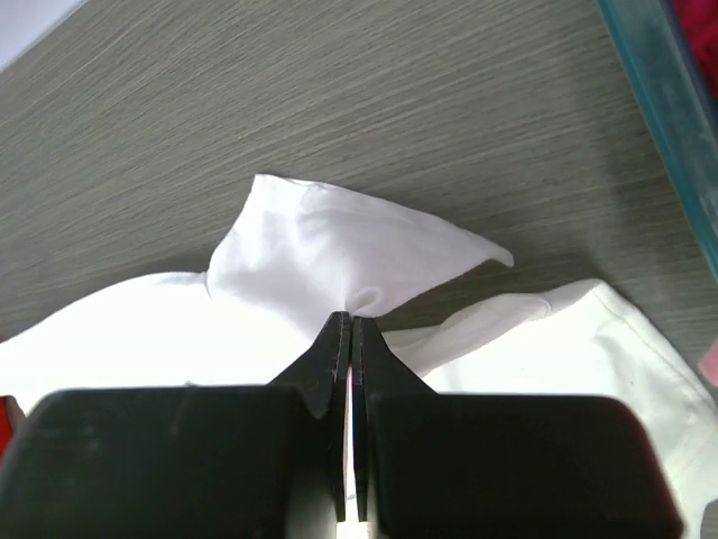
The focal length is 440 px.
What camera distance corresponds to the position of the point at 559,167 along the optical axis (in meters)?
0.207

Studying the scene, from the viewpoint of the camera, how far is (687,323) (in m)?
0.193

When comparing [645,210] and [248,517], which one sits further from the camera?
[645,210]

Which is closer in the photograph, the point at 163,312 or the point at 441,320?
the point at 441,320

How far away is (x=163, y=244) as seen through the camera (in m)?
0.352

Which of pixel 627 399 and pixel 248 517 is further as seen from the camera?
pixel 627 399

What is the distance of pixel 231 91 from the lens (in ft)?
0.959

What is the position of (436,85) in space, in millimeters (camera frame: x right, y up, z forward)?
(40, 95, 228)

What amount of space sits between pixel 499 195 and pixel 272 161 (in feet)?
0.483

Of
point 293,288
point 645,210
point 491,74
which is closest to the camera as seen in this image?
point 645,210

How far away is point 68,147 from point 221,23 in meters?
0.206

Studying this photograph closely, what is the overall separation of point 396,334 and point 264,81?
0.589 feet

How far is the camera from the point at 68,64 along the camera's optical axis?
37.0 cm

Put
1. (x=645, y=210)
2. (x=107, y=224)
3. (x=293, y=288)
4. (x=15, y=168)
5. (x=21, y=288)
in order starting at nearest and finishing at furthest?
(x=645, y=210), (x=293, y=288), (x=107, y=224), (x=15, y=168), (x=21, y=288)

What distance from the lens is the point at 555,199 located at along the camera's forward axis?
0.688 ft

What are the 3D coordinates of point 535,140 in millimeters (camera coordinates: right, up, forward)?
(84, 61, 210)

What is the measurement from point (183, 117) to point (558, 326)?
284mm

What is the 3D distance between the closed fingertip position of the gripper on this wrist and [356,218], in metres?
0.116

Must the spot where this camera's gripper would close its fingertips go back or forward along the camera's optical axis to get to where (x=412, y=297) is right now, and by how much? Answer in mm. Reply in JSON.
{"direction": "forward", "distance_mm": 82}

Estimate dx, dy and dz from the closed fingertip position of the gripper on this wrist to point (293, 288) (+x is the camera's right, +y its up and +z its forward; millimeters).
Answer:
(-38, 6, 121)

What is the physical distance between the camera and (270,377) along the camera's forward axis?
0.318 metres

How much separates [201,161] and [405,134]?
15.9 centimetres

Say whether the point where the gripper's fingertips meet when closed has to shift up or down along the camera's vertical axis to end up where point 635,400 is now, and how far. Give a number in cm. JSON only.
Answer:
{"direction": "down", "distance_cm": 4.5}

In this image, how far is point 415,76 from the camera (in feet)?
0.762

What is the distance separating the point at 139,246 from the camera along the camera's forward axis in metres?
0.367

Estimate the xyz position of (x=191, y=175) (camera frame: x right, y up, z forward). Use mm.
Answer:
(-125, 69, 324)

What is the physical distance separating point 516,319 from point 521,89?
11.2cm
